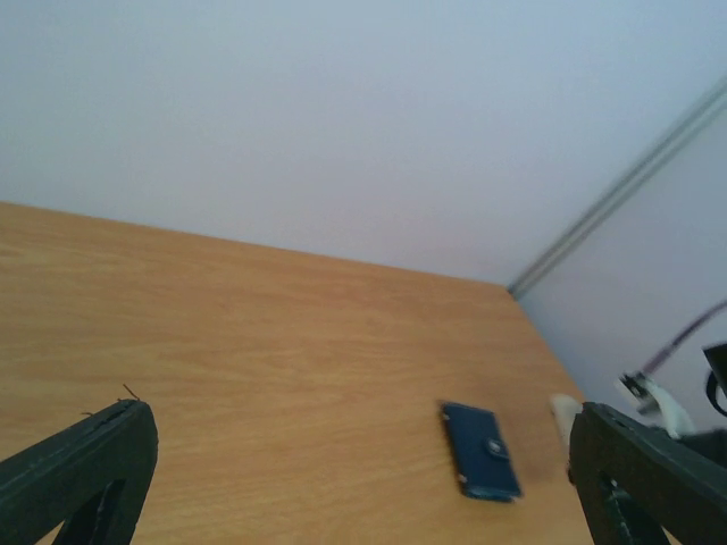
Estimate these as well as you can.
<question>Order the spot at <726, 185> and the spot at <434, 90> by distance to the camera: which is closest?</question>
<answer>the spot at <434, 90></answer>
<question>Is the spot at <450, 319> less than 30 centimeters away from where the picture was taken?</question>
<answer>no</answer>
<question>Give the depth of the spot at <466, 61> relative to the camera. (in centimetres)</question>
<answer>49.0 centimeters</answer>
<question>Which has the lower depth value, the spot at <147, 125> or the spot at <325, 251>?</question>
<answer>the spot at <147, 125></answer>
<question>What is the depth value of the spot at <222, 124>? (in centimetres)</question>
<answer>44.1 centimeters</answer>
